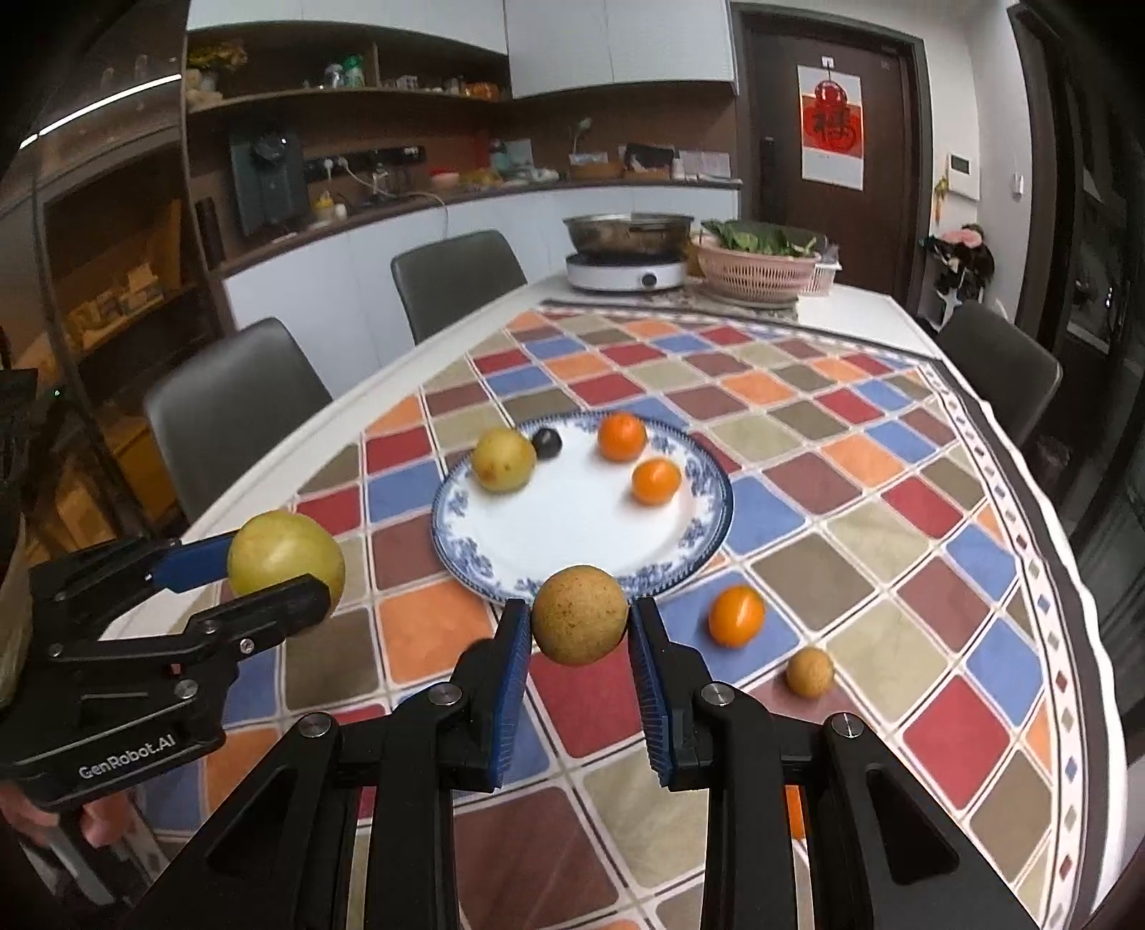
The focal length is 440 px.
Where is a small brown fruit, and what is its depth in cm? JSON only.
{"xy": [580, 616], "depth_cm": 11.1}
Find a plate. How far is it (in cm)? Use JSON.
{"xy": [705, 530], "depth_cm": 27.7}
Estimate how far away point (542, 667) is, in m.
0.23
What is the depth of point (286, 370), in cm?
72.6
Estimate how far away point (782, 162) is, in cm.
155.5
